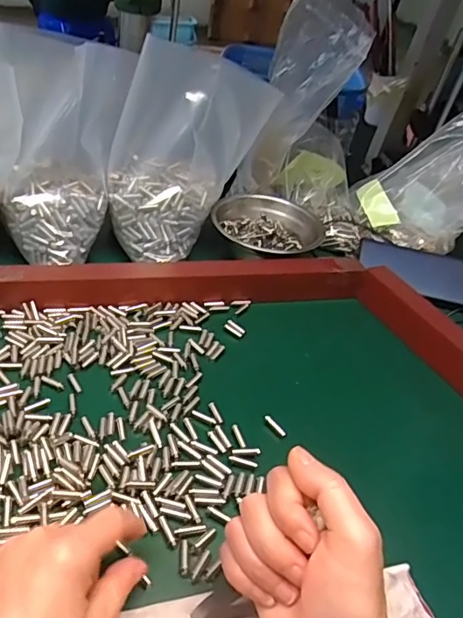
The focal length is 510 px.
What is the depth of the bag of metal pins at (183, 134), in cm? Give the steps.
Endpoints: (235, 64), (124, 252)
Real size ≈ 23.9 cm
Size in pixels = √((235 − 124)² + (252 − 64)²) = 218 px
Distance = focal length × real size ÷ size in pixels = 510 × 23.9 ÷ 218 = 55.9 cm
